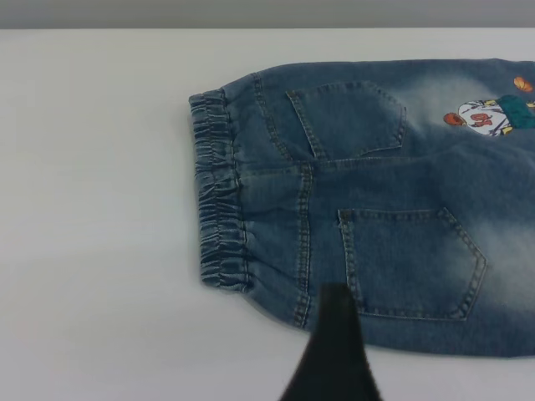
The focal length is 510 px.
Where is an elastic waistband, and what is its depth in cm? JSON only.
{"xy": [223, 267], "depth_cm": 46.4}
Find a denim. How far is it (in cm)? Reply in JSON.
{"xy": [379, 179], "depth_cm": 54.3}
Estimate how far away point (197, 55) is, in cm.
67.1
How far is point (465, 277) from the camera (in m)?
0.481
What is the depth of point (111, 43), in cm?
66.6
